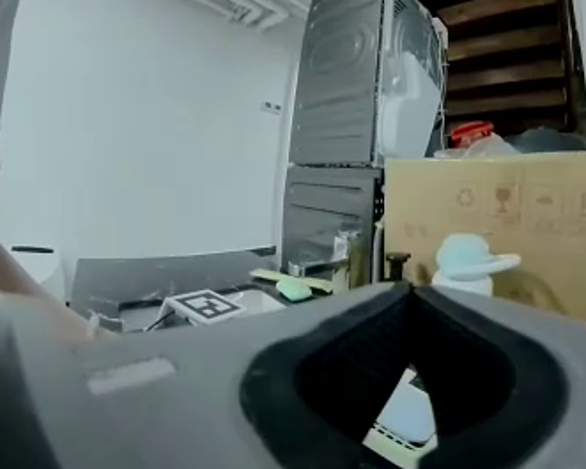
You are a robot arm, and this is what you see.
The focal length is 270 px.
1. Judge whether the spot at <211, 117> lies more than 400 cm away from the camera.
Nope.
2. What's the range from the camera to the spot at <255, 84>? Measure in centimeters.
258.1 cm.
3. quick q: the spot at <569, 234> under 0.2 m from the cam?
Nope.
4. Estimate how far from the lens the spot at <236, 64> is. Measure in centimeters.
242.1 cm.
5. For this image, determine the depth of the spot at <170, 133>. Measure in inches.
91.5 in.
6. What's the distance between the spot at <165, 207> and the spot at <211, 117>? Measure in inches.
34.9 in.
